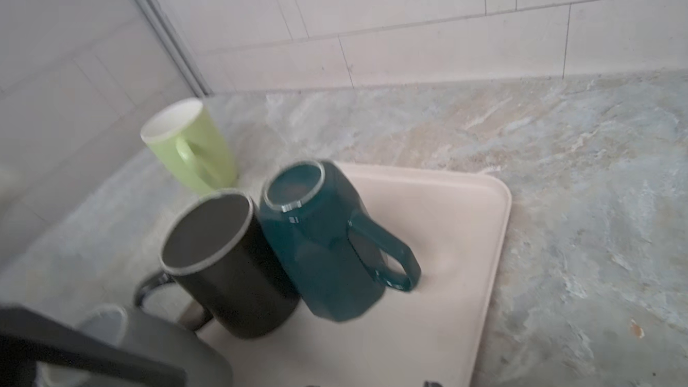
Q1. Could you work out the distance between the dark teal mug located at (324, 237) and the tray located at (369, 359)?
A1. around 10.0 cm

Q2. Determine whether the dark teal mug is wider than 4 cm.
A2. yes

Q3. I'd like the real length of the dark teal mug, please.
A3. around 12.8 cm

